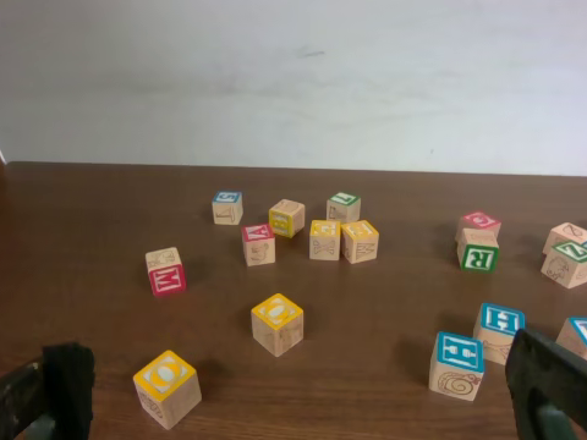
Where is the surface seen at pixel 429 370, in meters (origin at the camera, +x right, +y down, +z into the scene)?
(0.102, 0.113, 0.298)

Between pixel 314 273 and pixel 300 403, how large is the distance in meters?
0.148

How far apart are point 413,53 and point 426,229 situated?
0.794ft

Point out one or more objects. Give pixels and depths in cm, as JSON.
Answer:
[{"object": "white wall", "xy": [300, 73], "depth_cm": 55.9}, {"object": "yellow block", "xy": [166, 388], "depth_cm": 25.0}]

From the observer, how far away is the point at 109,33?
55.2 centimetres

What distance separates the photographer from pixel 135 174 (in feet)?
2.026

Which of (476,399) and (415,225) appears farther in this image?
(415,225)

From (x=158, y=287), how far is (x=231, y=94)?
330 mm

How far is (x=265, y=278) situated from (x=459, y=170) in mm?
379

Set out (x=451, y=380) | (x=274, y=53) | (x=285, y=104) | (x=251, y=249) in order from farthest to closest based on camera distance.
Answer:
(x=285, y=104)
(x=274, y=53)
(x=251, y=249)
(x=451, y=380)

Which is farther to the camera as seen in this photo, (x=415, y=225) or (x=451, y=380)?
(x=415, y=225)

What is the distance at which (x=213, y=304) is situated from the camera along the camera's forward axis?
0.361 meters

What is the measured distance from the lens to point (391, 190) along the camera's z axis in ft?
1.845

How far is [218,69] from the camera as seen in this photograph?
56.5 cm

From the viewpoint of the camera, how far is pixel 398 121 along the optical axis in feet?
1.907

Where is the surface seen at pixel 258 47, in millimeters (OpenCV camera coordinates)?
(-48, -238, 545)

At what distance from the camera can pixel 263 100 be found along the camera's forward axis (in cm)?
58.3

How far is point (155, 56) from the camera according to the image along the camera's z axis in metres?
0.563
